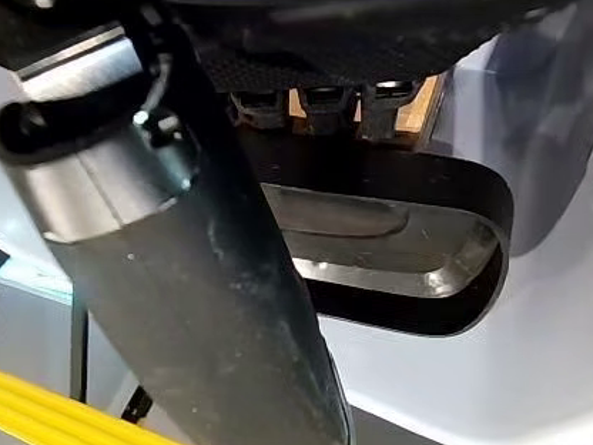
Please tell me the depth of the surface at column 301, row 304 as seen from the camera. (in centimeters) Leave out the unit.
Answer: 6.3
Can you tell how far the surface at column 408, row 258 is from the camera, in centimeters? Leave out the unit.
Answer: 19.6
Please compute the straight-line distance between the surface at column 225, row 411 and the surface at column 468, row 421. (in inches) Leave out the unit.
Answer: 9.4
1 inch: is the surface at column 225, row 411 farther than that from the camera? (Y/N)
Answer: Y
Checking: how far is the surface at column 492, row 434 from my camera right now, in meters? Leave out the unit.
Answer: 0.249
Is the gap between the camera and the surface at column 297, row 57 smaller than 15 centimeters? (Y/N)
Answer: Y
